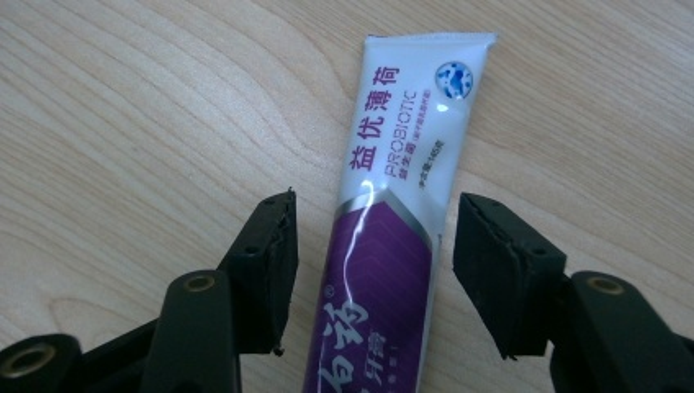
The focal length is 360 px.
Depth to point <588, 192>, please. Spell it out.
Answer: one hundred twenty-eight millimetres
Find the distance between point <431, 81> and the camera. Spell it out.
Answer: one hundred twelve millimetres
Ranking point <74, 64> and point <514, 298> by distance from the camera, which comes out farther?
Answer: point <74, 64>
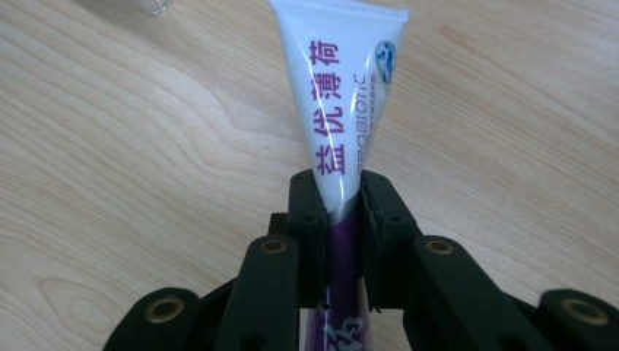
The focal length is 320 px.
Depth to point <300, 223>, please. Spell it out.
Answer: seventy-five millimetres
Find the distance between point <53, 294> and the camera. Spell it out.
Answer: one hundred sixty-one millimetres
Ranking point <457, 269> and point <462, 164> by distance from the camera, which comes out farther?
Answer: point <462, 164>
